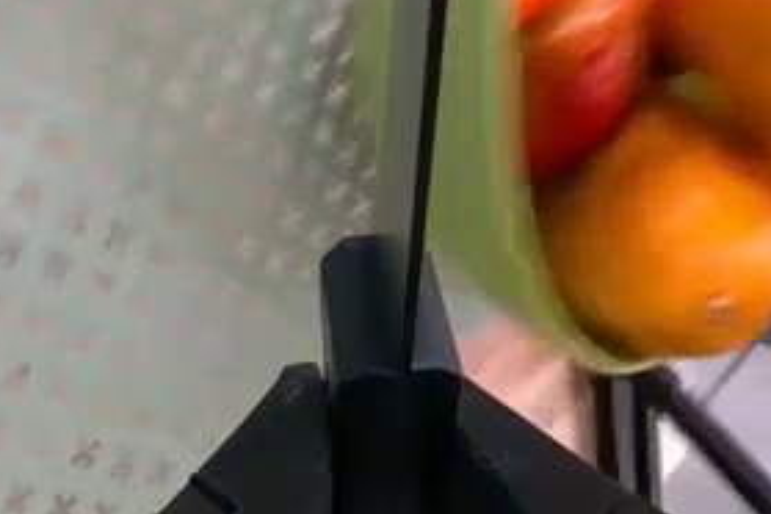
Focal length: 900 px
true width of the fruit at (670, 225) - 5.0 cm.
